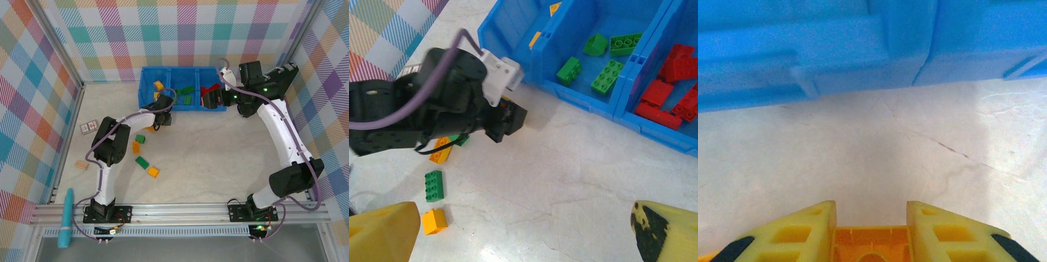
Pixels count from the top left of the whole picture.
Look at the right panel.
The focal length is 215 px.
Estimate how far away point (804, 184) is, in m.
0.114
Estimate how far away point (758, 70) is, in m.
0.067
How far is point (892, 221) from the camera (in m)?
0.111
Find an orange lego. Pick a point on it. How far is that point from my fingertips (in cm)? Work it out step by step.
Where the fingertips would meet: at (871, 212), depth ≈ 9.3 cm
Orange lego: at (872, 243), depth ≈ 7.1 cm
Ahead = object depth - fingertip depth = 7.1 - 9.3 = -2.2 cm
Right of the fingertips ≈ 0.0 cm
Down from the fingertips ≈ 0.2 cm
Total distance = sqrt(ahead^2 + right^2 + down^2) = sqrt((-2.2)^2 + 0.0^2 + 0.2^2) = 2.2 cm
